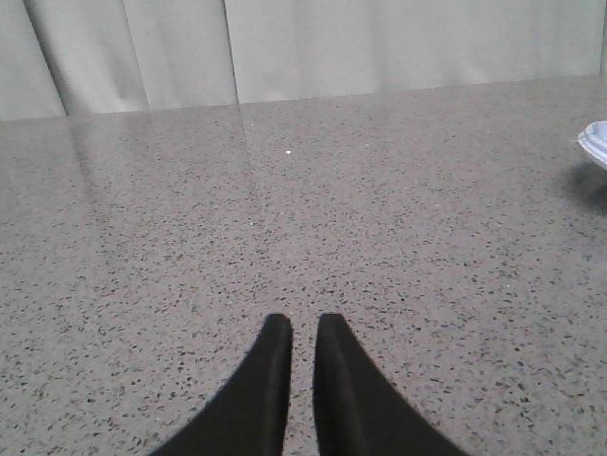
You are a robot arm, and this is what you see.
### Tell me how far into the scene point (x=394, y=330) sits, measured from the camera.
approximately 22.5 centimetres

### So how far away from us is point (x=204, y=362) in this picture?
approximately 21.9 centimetres

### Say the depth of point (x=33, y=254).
approximately 32.2 centimetres

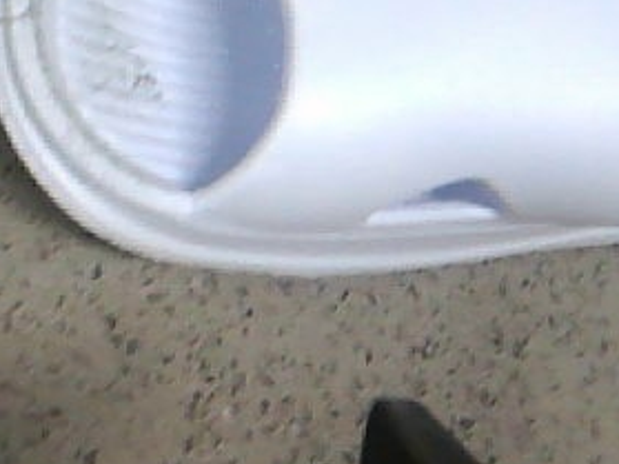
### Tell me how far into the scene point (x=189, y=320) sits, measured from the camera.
approximately 21.6 centimetres

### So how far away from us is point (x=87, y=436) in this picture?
approximately 19.9 centimetres

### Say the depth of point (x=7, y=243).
approximately 19.9 centimetres

